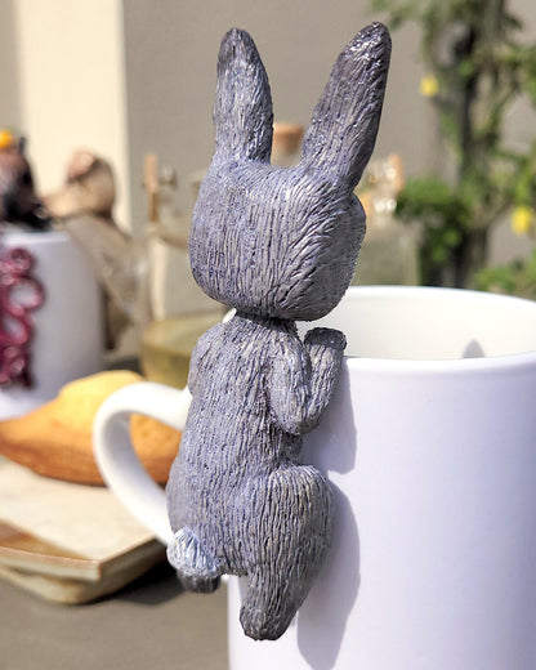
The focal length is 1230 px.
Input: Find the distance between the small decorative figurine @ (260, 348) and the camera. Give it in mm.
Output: The small decorative figurine @ (260, 348) sits about 286 mm away.
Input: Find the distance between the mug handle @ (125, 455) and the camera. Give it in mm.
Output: The mug handle @ (125, 455) sits about 370 mm away.
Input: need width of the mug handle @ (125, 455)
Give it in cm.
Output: 2.7 cm or so.
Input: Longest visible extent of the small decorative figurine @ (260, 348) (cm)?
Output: I'd guess 14.0 cm.
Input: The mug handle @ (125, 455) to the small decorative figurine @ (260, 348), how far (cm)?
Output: Straight line: 9.9 cm.
